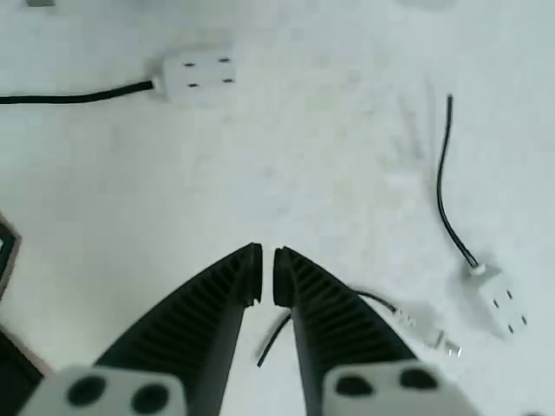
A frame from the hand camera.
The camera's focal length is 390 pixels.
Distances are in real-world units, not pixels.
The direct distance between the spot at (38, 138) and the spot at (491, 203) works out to 32cm.
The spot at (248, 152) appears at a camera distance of 27cm.
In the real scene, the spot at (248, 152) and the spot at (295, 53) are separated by 7cm, point to point.
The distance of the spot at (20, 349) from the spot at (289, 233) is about 20cm.
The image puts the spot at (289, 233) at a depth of 28cm.
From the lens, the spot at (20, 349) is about 27cm away.
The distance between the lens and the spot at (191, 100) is 26cm.
